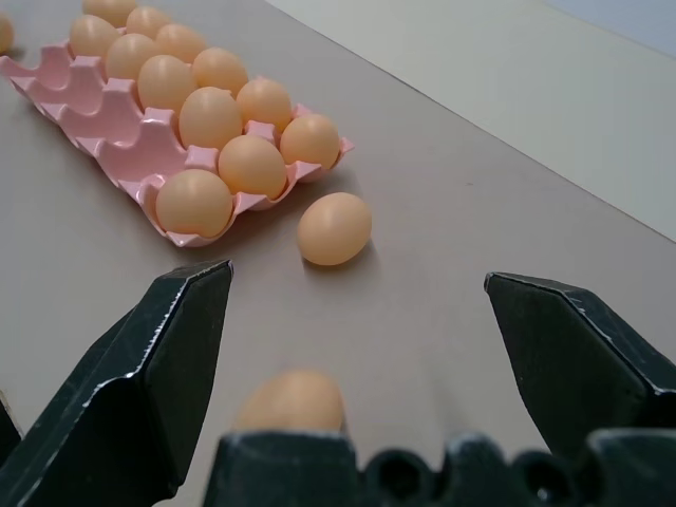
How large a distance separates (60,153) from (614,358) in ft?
1.071

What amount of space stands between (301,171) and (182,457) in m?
0.205

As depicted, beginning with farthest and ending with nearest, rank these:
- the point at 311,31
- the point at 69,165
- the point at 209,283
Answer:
1. the point at 311,31
2. the point at 69,165
3. the point at 209,283

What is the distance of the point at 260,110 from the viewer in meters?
0.277

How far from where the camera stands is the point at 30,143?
0.938 feet

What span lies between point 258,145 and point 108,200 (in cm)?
10.0

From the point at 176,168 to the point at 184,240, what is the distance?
0.204 feet

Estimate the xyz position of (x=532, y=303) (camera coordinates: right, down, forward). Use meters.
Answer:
(0.040, 0.010, 0.083)

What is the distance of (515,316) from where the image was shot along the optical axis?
0.297 feet

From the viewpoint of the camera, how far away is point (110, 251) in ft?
0.744

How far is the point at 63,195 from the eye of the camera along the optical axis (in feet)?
0.832

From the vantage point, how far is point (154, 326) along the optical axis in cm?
6.3

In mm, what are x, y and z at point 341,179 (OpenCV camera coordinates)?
(6, -51, 286)

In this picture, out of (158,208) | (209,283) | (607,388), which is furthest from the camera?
(158,208)

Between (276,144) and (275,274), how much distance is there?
3.81 inches

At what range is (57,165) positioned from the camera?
0.273 m

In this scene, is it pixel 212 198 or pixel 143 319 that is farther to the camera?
pixel 212 198

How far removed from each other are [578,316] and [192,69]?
0.305 m

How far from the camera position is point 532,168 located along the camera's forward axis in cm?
30.0

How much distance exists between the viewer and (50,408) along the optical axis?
53 mm

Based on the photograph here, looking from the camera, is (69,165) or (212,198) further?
(69,165)

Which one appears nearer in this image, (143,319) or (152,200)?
(143,319)

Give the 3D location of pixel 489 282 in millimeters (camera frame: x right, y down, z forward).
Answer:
(39, 7, 104)
